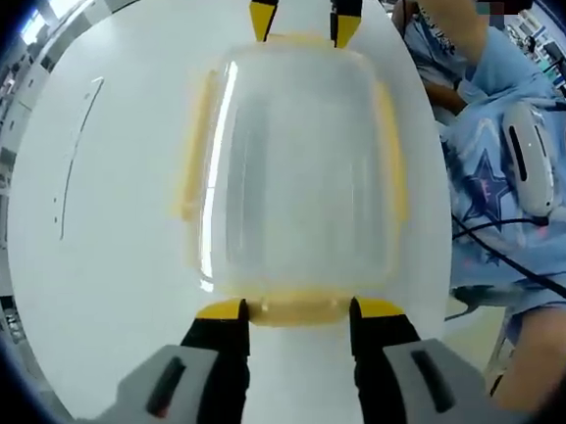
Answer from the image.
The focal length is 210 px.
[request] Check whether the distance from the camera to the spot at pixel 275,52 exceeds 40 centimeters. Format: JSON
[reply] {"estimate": false}
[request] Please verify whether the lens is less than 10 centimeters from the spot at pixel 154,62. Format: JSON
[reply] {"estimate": false}
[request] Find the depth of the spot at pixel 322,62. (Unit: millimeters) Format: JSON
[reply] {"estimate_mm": 219}
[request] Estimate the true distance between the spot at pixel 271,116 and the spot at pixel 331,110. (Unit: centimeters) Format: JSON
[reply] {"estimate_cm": 6.8}
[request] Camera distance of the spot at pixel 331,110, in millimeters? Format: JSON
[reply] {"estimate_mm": 209}
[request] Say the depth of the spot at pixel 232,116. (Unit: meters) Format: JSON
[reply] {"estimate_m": 0.205}
